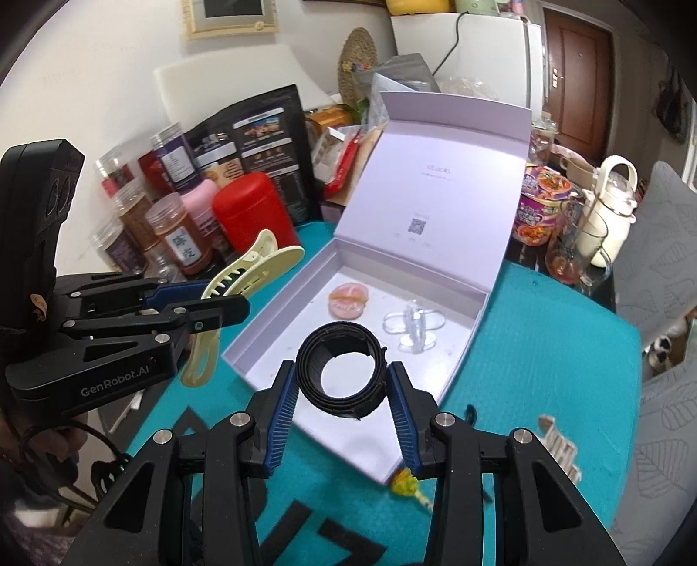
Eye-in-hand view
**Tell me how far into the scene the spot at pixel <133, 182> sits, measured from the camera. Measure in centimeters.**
Around 27.5 centimeters

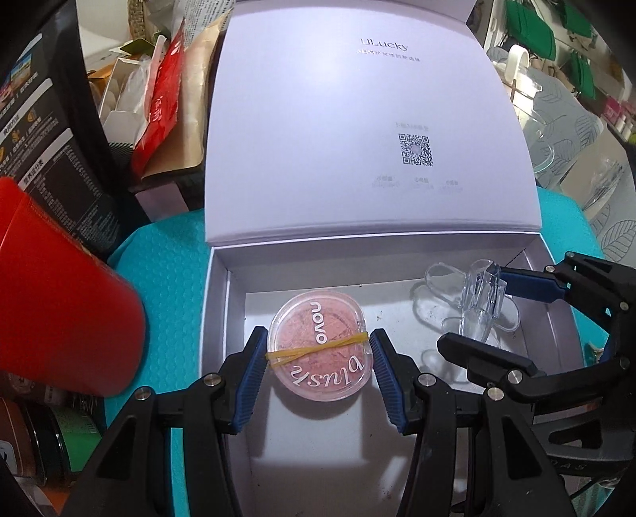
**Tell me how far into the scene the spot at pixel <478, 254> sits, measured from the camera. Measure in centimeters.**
Around 14.0 centimeters

